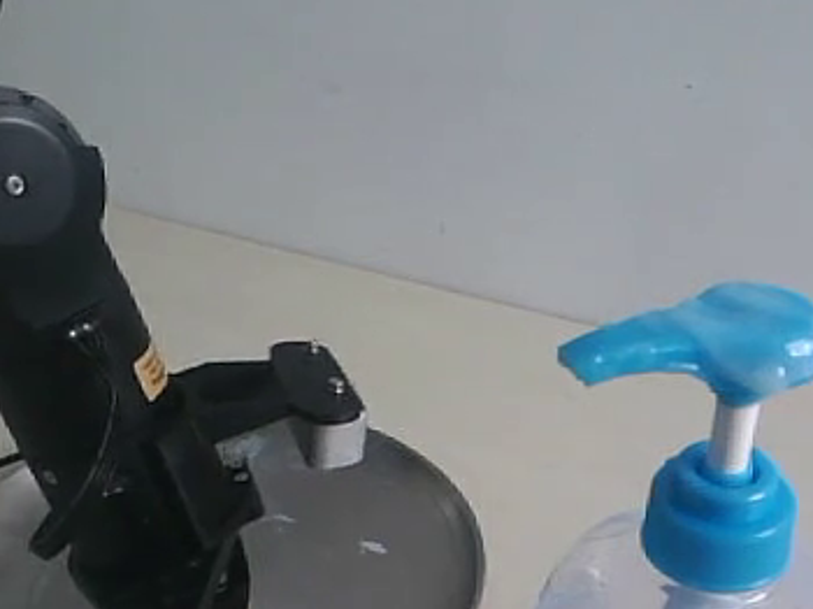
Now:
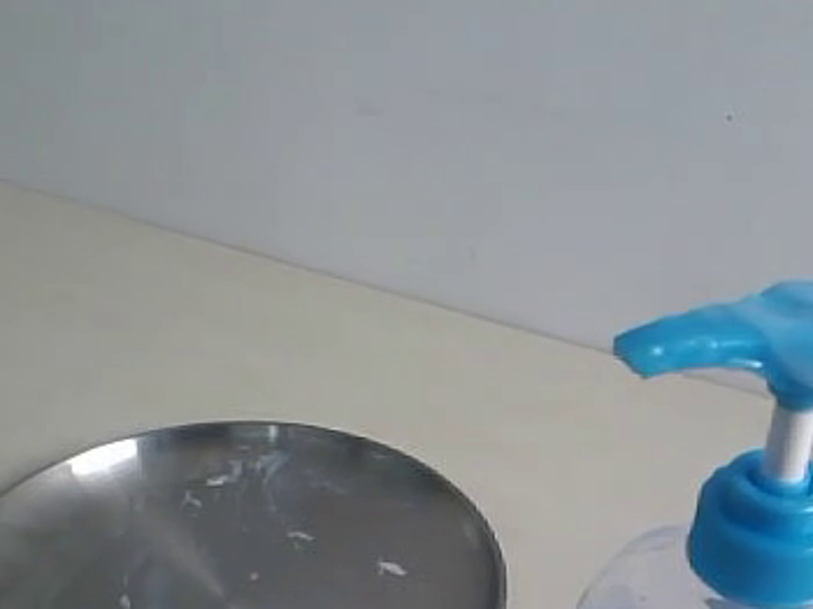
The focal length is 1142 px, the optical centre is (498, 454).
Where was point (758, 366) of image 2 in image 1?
[695, 368]
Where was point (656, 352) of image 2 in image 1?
[597, 360]
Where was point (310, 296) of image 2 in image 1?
[284, 277]
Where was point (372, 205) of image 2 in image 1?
[342, 184]
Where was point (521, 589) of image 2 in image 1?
[497, 563]
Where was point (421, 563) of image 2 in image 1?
[401, 541]
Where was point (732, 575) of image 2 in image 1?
[684, 561]
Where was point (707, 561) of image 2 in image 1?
[659, 549]
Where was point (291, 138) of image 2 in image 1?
[258, 119]
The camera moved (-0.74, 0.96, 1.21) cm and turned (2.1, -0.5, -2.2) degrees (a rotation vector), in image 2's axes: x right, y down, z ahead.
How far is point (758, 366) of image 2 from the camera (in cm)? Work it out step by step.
In image 1: (695, 368)
Lens distortion: small
Corrected for the turn = (695, 368) rotated by (-2.1, 0.5, 2.2) degrees = (707, 418)
Parallax in y = 418 - 366 = 52 px
Pixels from centre = 418 - 454 = -36 px
Depth = (focal length * move down - pixels from centre * move ahead) / parallax = (1142 * 0.96 - (-36) * 1.21) / 52 = (1096.32 - (-43.56)) / 52 = 1139.88 / 52 = 21.9 cm
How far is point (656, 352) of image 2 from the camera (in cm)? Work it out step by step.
In image 1: (597, 360)
Lens distortion: small
Corrected for the turn = (597, 360) rotated by (-2.1, 0.5, 2.2) degrees = (610, 406)
Parallax in y = 406 - 352 = 54 px
Pixels from centre = 406 - 454 = -48 px
Depth = (focal length * move down - pixels from centre * move ahead) / parallax = (1142 * 0.96 - (-48) * 1.21) / 54 = (1096.32 - (-58.08)) / 54 = 1154.4 / 54 = 21.4 cm
